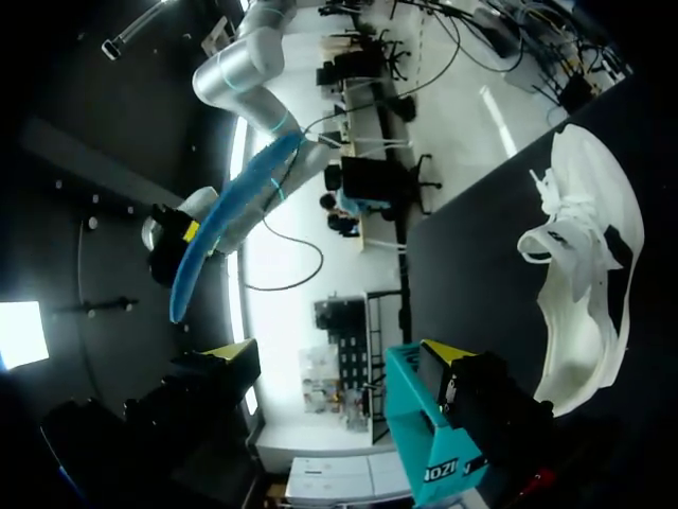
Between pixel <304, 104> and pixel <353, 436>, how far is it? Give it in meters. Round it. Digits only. 5.7
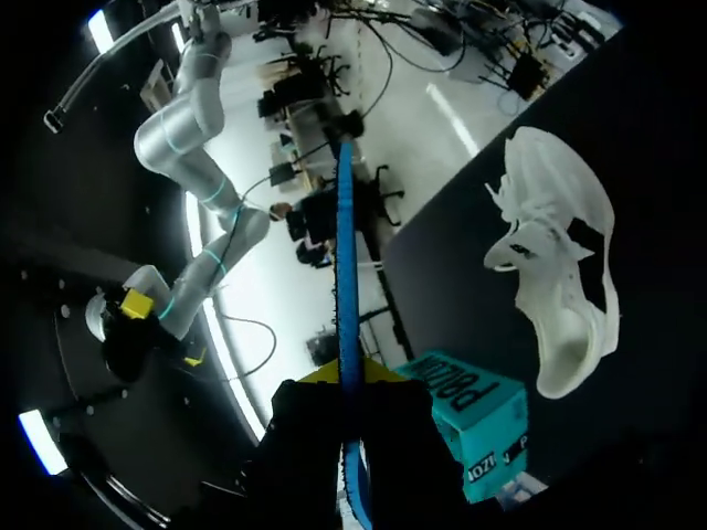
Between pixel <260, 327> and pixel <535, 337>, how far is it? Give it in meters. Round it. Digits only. 3.2
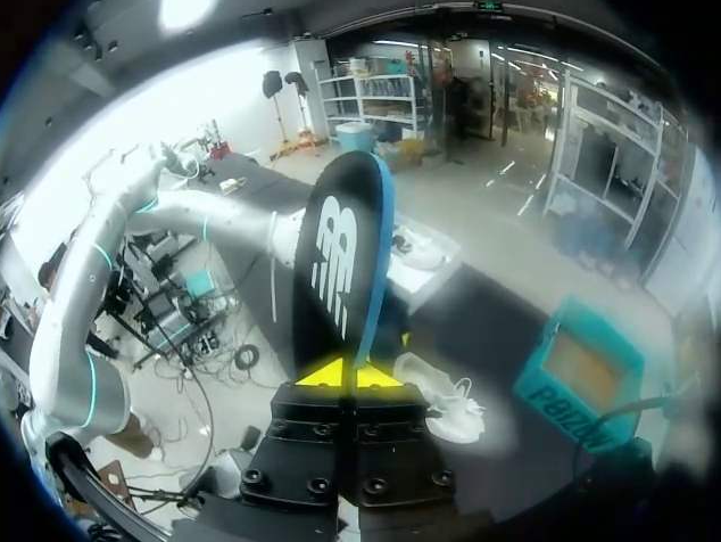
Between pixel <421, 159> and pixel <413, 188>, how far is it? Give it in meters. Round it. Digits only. 0.8
